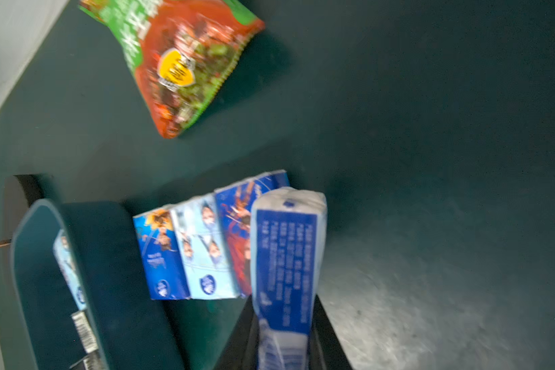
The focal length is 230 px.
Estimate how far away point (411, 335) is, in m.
0.14
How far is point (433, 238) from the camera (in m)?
0.13
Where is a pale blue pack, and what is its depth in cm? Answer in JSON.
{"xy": [197, 229], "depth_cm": 17.5}
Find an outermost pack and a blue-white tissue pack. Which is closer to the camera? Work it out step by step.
Outermost pack: at (184, 29), depth ≈ 15.2 cm
Blue-white tissue pack: at (289, 212), depth ≈ 6.8 cm
Compare the depths: 6.8 < 15.2
Closer: blue-white tissue pack
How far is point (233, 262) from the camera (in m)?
0.16
